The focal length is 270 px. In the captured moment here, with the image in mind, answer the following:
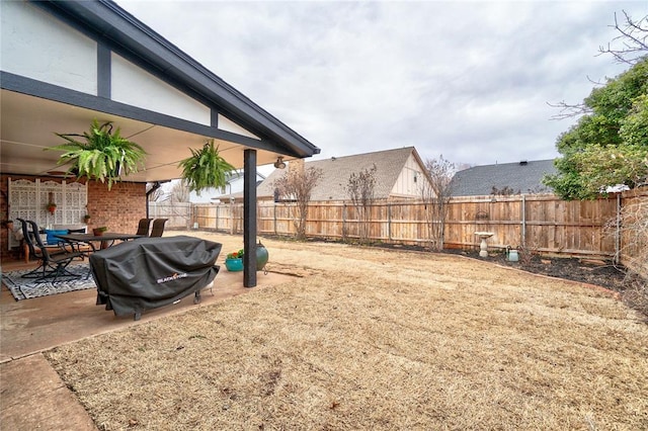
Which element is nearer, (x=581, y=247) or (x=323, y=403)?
(x=323, y=403)

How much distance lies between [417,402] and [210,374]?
1.62 m

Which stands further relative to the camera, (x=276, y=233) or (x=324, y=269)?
(x=276, y=233)

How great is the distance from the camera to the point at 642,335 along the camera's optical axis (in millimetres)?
2986

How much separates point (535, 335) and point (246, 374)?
305 cm

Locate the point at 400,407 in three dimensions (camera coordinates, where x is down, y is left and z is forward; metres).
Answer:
(1.30, -0.52, 1.86)

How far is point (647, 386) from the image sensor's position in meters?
2.09

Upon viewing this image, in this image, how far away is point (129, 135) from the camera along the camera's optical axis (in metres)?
3.89

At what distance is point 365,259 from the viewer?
7.89m

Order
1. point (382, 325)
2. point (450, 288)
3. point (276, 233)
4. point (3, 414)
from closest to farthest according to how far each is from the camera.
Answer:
1. point (3, 414)
2. point (382, 325)
3. point (450, 288)
4. point (276, 233)

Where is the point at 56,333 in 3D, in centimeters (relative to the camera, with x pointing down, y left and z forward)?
(130, 296, 304)

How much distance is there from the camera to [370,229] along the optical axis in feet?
36.9

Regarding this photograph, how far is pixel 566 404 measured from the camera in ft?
6.25

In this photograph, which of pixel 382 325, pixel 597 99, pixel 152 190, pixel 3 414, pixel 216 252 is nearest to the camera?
pixel 3 414

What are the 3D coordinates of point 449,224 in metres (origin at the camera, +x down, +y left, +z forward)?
(0.29, -4.21, 9.24)

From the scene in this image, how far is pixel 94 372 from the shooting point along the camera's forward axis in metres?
2.27

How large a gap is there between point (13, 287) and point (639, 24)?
1066 cm

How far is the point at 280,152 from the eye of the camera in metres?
5.13

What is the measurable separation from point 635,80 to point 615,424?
748 cm

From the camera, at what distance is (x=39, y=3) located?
2412 millimetres

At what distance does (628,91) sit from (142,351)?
969cm

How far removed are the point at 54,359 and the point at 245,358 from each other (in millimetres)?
1704
